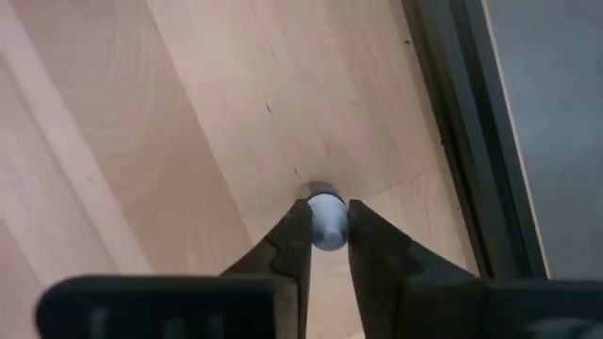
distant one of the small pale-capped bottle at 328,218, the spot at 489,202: spot at 489,202
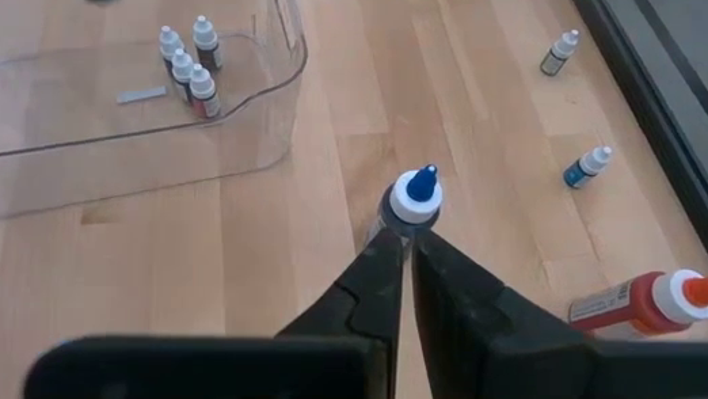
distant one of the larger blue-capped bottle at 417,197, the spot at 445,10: spot at 445,10
